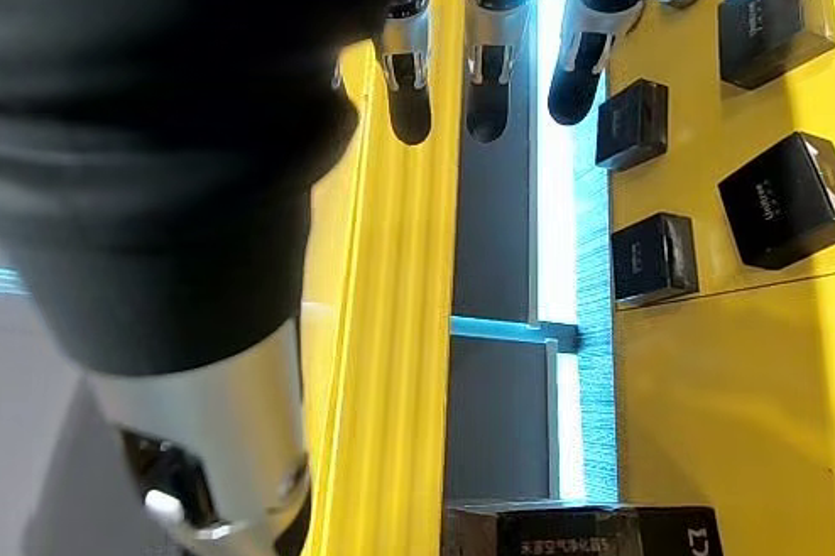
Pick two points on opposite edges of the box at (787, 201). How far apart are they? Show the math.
Actual size: about 11.1 cm
Opposite edges: (764, 152), (811, 252)
Size in pixels = sqrt((811 - 764)^2 + (252 - 152)^2) = 110 px
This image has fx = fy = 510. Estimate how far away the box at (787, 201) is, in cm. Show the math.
Distance from the camera = focal length * actual size / size in pixels = 510 * 11.1 / 110 = 51.5 cm
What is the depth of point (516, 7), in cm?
12.1
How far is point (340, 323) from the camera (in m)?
0.23
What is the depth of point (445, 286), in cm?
26.9
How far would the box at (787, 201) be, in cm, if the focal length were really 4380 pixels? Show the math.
Distance from the camera = focal length * actual size / size in pixels = 4380 * 11.1 / 110 = 442.0 cm
